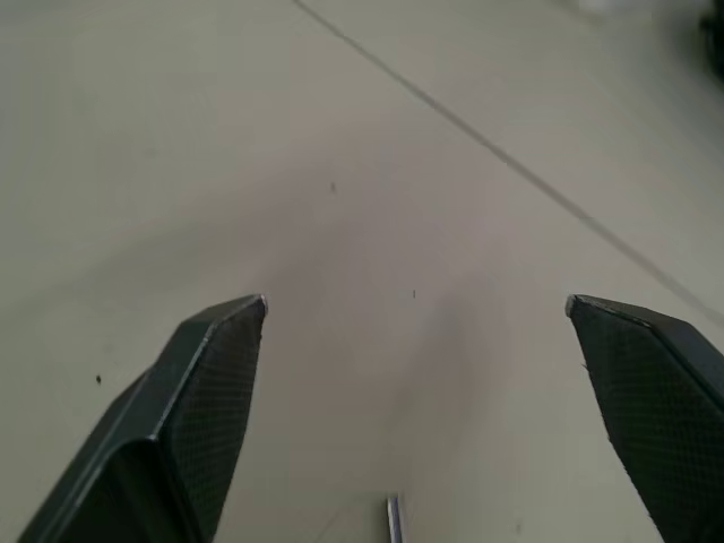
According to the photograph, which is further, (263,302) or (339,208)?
(339,208)

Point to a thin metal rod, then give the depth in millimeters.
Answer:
[395, 518], 109 millimeters

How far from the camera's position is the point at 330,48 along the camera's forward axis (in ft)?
0.68

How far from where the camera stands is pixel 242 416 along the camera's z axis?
8.3cm

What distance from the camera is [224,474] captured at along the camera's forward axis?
2.88 inches

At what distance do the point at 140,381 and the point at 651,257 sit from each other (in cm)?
19.4

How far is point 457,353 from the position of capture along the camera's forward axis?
13.7 centimetres

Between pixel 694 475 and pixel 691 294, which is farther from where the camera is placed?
pixel 691 294

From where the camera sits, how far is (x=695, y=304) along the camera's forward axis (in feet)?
0.57

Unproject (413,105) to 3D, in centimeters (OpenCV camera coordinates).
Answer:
(2.5, -7.4, 19.9)

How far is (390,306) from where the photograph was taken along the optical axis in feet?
0.47

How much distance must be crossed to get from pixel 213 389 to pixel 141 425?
1.4cm

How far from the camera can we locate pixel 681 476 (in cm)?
6.5

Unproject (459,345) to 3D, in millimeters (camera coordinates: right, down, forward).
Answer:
(32, 23, 138)

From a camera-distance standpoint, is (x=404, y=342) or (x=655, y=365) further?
(x=404, y=342)

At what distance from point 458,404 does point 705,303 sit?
12.2 cm

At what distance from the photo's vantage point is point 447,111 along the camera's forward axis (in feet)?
0.66
